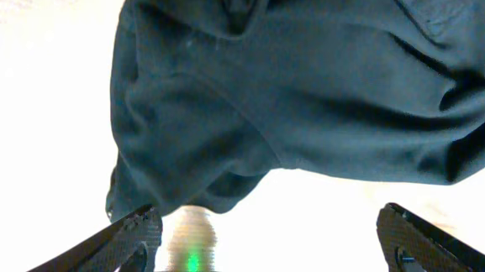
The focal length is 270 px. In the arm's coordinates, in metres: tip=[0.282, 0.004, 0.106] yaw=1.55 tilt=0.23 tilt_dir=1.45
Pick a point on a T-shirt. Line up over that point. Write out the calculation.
T-shirt: pixel (346, 74)
Where the gripper would land: (232, 93)
Gap right in the picture ≈ 0.088 m
Gap up in the picture ≈ 0.010 m
Picture right, in the arm's axes = (cos(yaw), sin(yaw)) = (cos(1.55), sin(1.55)) = (0.021, 1.000)
Picture up, in the arm's axes = (-sin(yaw), cos(yaw)) = (-1.000, 0.021)
Move = gap right * picture right + gap up * picture up = 0.088 * (0.021, 1.000) + 0.010 * (-1.000, 0.021) = (-0.008, 0.088) m
Target = tip + move = (0.282, 0.004) + (-0.008, 0.088) = (0.274, 0.092) m
Distance to move = sqrt((-0.008)^2 + 0.088^2) = 0.088 m
Lined up already (within 0.02 m)? 0.088 >= 0.02, so no
